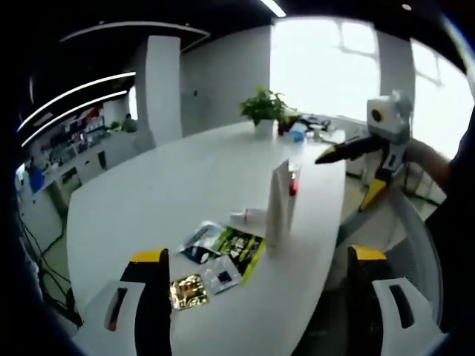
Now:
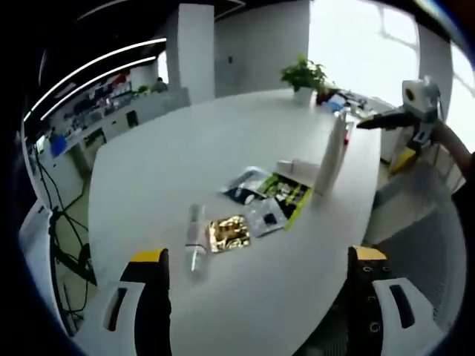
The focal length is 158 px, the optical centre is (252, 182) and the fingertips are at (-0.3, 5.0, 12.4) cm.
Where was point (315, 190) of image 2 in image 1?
[267, 244]
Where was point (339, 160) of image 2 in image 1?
[285, 214]
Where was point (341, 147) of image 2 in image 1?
[287, 201]
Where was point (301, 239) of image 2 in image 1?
[257, 293]
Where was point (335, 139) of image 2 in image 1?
[276, 195]
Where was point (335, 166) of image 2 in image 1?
[281, 221]
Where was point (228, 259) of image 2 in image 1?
[190, 316]
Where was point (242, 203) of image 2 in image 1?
[198, 262]
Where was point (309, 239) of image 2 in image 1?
[265, 291]
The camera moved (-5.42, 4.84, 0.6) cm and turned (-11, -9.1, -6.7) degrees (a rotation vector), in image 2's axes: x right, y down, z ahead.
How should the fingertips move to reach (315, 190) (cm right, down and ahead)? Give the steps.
Same point in image 1: (267, 244)
Lens distortion: too large to triangulate
Depth ≈ 27.2 cm
Right of the camera ≈ 11.5 cm
Down from the camera ≈ 1.5 cm
From the fingertips = (right, down, depth) - fingertips = (11.5, 1.5, 27.2) - (-0.3, 5.0, 12.4) = (11.8, -3.5, 14.8) cm
Between the fingers? no
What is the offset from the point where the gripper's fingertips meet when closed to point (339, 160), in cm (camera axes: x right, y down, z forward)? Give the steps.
Same point in image 1: (285, 214)
Lens distortion: too large to triangulate
Depth ≈ 22.7 cm
Right of the camera ≈ 14.1 cm
Down from the camera ≈ -3.6 cm
From the fingertips = (right, down, depth) - fingertips = (14.1, -3.6, 22.7) - (-0.3, 5.0, 12.4) = (14.4, -8.6, 10.3) cm
Between the fingers? no
